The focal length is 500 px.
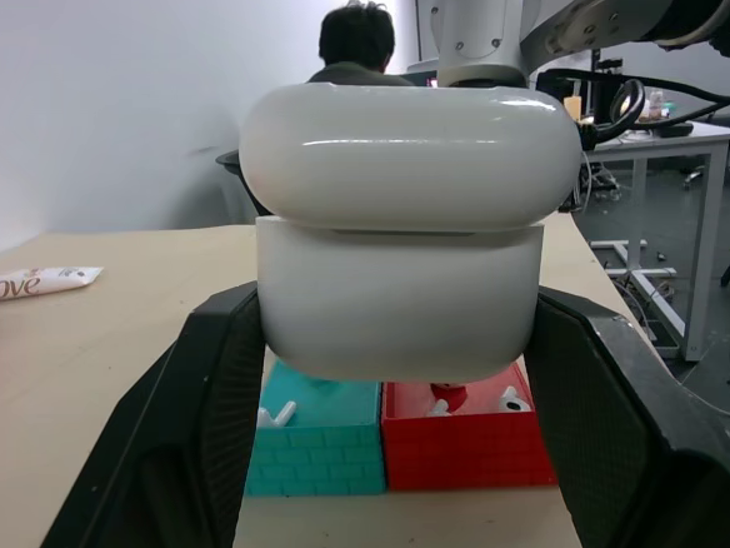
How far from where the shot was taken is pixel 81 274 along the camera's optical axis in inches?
22.03

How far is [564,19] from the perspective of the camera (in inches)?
10.06

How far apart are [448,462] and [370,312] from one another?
0.496ft

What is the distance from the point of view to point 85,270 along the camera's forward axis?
567mm

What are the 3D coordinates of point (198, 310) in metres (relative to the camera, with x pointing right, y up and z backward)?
(-0.028, -0.006, -0.081)

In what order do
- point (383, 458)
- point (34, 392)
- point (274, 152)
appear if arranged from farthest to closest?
point (34, 392), point (383, 458), point (274, 152)

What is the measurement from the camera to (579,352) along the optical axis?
74mm

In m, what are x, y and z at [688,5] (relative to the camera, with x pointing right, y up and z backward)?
(0.173, 0.144, -0.260)

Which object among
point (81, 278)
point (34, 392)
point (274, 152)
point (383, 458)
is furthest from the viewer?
point (81, 278)

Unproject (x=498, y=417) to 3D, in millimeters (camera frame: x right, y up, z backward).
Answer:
(54, -58, -199)

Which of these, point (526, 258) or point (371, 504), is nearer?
point (526, 258)

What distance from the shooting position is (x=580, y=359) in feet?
0.24

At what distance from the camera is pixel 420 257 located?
8.2cm

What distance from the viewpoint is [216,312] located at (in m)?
0.08

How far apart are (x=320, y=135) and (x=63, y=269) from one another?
600mm

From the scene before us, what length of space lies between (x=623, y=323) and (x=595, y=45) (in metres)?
0.26

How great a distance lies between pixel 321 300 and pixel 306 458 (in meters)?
0.15

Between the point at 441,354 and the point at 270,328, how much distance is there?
0.101 ft

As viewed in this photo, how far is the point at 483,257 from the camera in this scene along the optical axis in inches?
3.20

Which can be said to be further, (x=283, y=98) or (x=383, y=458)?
(x=383, y=458)

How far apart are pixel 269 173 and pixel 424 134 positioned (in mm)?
24

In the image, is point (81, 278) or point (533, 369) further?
point (81, 278)

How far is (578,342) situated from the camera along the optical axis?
7.4 centimetres
